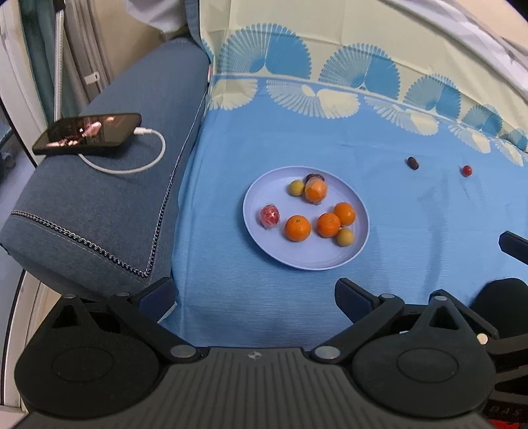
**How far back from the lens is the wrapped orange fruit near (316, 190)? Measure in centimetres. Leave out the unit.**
38.7

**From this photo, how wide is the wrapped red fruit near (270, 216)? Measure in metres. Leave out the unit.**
0.032

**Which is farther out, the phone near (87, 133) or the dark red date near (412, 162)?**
dark red date

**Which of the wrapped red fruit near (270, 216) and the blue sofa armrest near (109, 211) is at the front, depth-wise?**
blue sofa armrest

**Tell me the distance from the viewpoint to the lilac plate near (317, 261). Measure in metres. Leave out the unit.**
0.346

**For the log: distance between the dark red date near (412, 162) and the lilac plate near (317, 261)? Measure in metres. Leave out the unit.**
0.360

